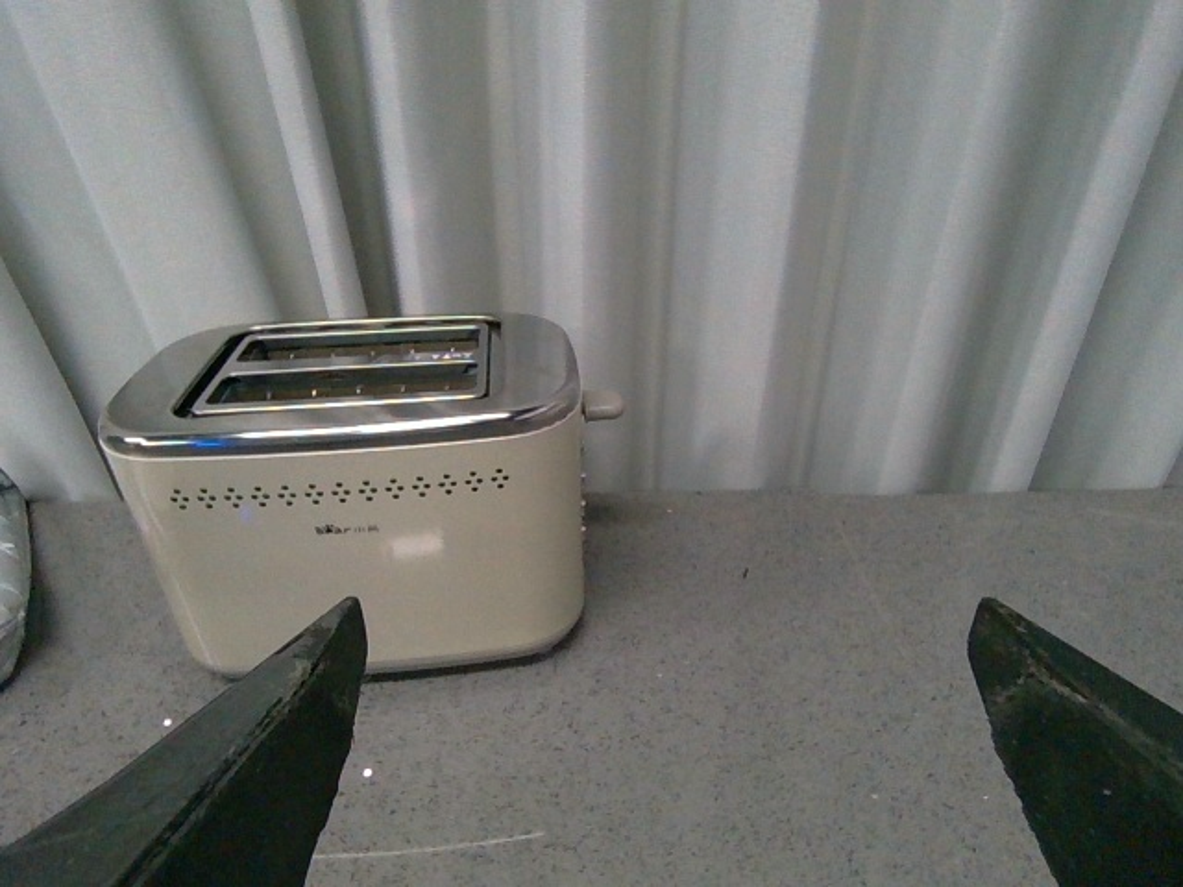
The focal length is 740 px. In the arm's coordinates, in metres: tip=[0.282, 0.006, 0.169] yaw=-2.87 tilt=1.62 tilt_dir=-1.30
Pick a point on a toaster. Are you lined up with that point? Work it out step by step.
Toaster: pixel (389, 462)
Where the gripper would land if it went straight down: below the image
Error right in the image ≈ -0.113 m
Error up in the image ≈ 0.240 m
Image right, in the arm's axes = (cos(yaw), sin(yaw)) = (cos(-2.87), sin(-2.87)) = (-0.963, -0.268)
Image up, in the arm's axes = (-sin(yaw), cos(yaw)) = (0.268, -0.963)
Move = error right * image right + error up * image up = -0.113 * (-0.963, -0.268) + 0.240 * (0.268, -0.963) = (0.173, -0.201) m
Goal = tip + move = (0.282, 0.006) + (0.173, -0.201) = (0.455, -0.195) m
Length of the move = sqrt(0.173^2 + (-0.201)^2) = 0.265 m
Lined up (within 0.02 m)? 0.265 >= 0.02, so no
